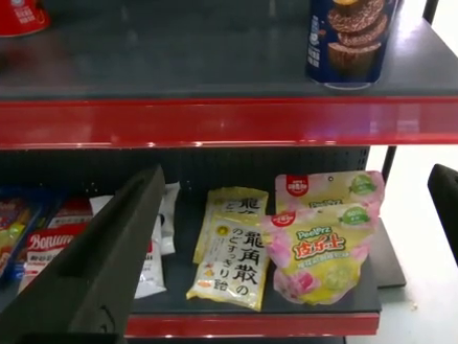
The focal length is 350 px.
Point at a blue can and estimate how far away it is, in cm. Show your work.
Position in the image: (355, 42)
Endpoints: (309, 37), (386, 44)
Span in the image = √((386 − 309)² + (44 − 37)²) = 77 px
Physical span ≈ 5.9 cm
Distance = focal length × physical span / span in the image = 350 × 5.9 / 77 = 26.8 cm
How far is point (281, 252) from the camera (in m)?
0.53
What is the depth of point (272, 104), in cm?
27.7
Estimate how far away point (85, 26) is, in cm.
41.7
